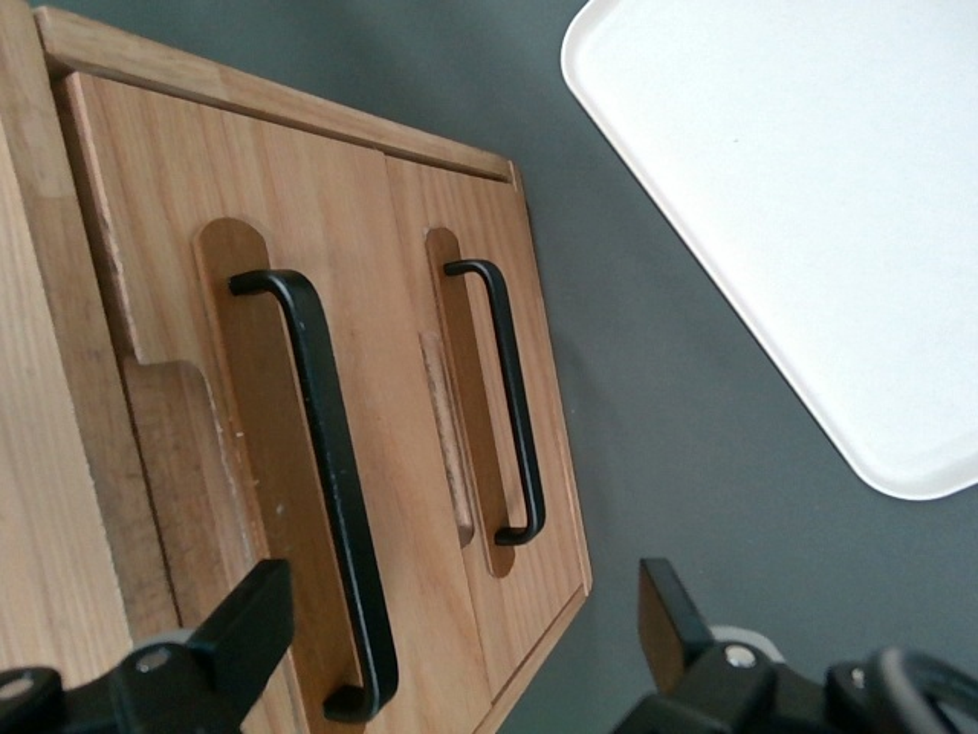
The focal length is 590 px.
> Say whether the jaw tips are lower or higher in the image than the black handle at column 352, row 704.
higher
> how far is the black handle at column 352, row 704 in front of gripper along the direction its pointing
5.3 cm
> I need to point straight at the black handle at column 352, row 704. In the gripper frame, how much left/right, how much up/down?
4.5 cm to the left, 8.0 cm down
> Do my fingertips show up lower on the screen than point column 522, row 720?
no
